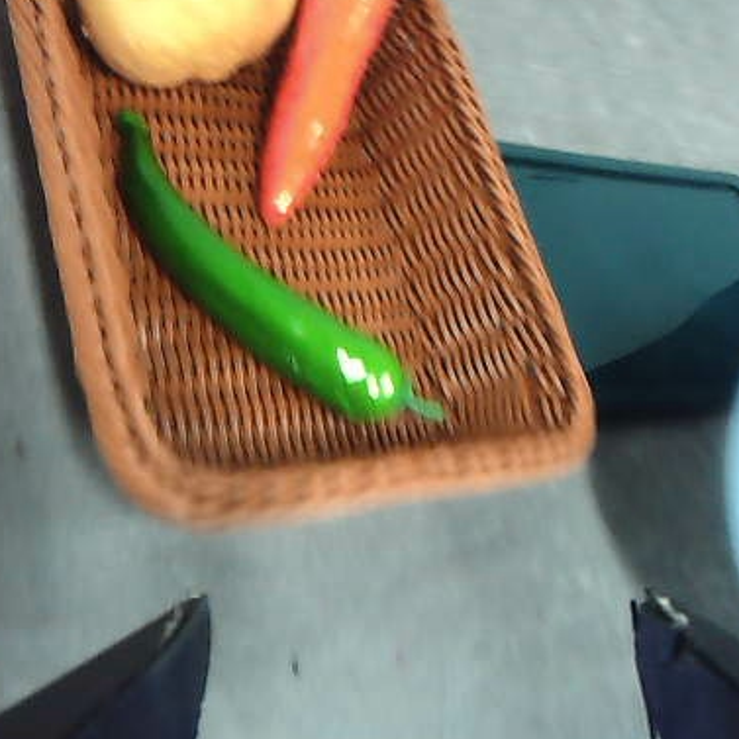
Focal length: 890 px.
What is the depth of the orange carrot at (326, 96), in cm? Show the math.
True size ~ 3.3 cm
Edges: (279, 84), (353, 103)
Size in the image = sqrt((353 - 279)**2 + (103 - 84)**2) = 76 px
Distance from the camera = focal length * true size / size in the image = 890 * 3.3 / 76 = 38.6 cm
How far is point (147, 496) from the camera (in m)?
0.264
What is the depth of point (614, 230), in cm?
51.0
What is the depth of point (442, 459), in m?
0.314
